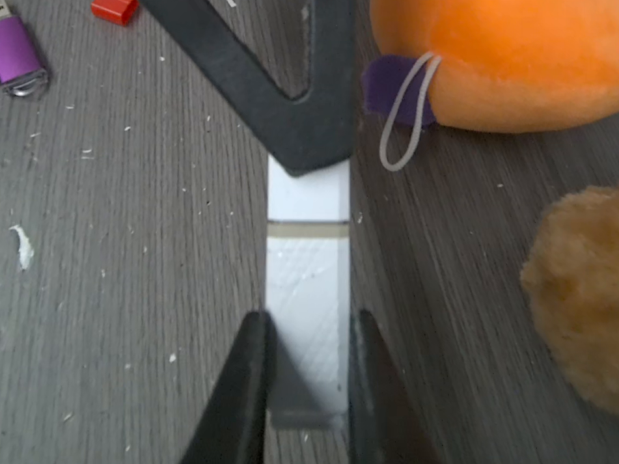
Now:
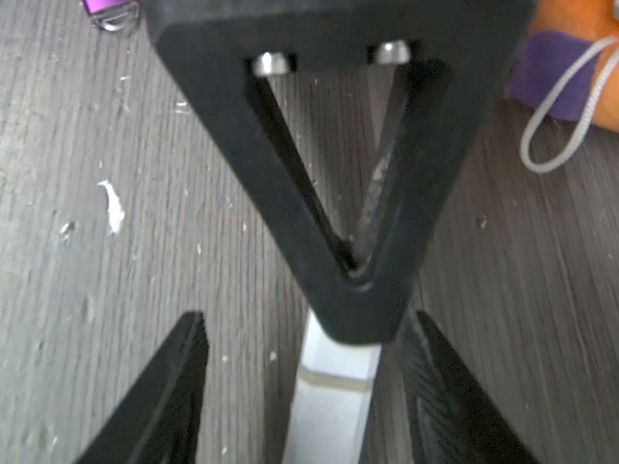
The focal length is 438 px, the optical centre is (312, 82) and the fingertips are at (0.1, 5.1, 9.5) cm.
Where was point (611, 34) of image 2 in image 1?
[430, 48]
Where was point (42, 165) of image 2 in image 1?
out of view
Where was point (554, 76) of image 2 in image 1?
[395, 89]
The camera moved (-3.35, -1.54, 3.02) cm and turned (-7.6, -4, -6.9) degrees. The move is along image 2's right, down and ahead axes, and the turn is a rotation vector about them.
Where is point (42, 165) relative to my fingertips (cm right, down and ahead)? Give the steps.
In image 1: out of view, so can't triangulate
Estimated depth ~ 14.1 cm
Right of the camera ~ -8.7 cm
Down from the camera ~ 2.5 cm
Offset = (right, down, depth) - fingertips = (-8.7, 2.5, 14.1) - (0.1, 5.1, 9.5) = (-8.8, -2.6, 4.6) cm
Is that point where the fingertips would close? no
